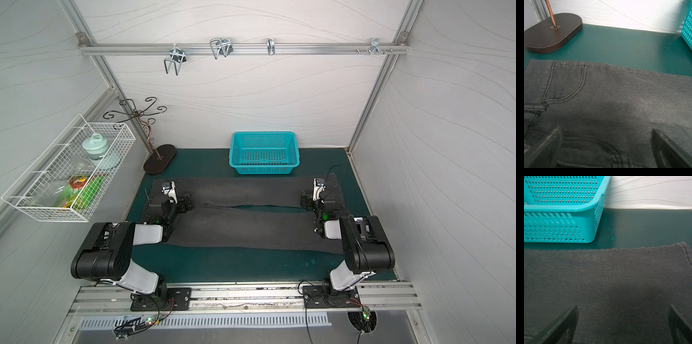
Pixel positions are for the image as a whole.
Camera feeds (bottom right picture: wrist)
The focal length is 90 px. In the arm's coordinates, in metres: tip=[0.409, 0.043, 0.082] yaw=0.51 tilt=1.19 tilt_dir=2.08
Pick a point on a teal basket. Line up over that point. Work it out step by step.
Teal basket: pixel (542, 209)
Spot straight below the gripper: (619, 325)
Gap right in the image ≈ -0.130 m
Gap up in the image ≈ 0.135 m
Image right, in the arm's axes = (cos(yaw), sin(yaw)) = (cos(0.51), sin(0.51)) = (0.873, 0.488)
Image up, in the arm's axes = (-sin(yaw), cos(yaw)) = (-0.488, 0.873)
Move = gap right * image right + gap up * image up = -0.130 * (0.873, 0.488) + 0.135 * (-0.488, 0.873) = (-0.179, 0.054) m
Target = tip + move = (0.409, 0.043) + (-0.179, 0.054) = (0.230, 0.097) m
Length of the move = sqrt((-0.179)^2 + 0.054^2) = 0.187 m
Lined up before moving (within 0.02 m)? 0.187 >= 0.02, so no
